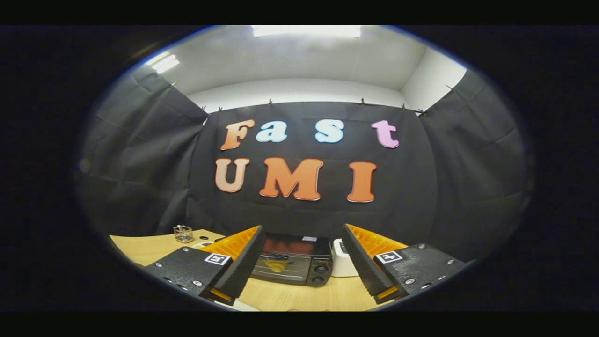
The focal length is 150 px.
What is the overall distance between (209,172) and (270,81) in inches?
77.05

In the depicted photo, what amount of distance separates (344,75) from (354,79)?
18.0cm

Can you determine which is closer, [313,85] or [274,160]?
[274,160]

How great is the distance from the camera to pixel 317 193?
91.2 centimetres

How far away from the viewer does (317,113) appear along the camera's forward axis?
1100 mm

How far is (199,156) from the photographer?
113.2cm

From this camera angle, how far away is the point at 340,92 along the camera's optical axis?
6.229 ft

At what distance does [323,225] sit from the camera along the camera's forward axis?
2.788 ft

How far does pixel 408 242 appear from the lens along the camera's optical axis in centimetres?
71.4

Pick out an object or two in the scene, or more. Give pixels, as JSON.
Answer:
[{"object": "white appliance", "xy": [343, 262]}, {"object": "toaster oven", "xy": [292, 260]}, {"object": "bench", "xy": [154, 248]}, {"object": "small clear glass jar", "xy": [183, 233]}]

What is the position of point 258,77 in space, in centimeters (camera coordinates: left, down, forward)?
(77.0, -180.5, 196.7)

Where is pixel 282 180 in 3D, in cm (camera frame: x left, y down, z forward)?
(13.8, 6.6, 96.3)

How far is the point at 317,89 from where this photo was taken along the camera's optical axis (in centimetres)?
192.3

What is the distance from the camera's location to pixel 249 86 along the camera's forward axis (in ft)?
6.528

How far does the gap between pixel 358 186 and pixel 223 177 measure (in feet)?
3.207

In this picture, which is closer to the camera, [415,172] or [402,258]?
[402,258]

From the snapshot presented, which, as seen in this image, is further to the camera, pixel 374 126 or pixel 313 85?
pixel 313 85

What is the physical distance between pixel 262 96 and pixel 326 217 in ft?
6.693
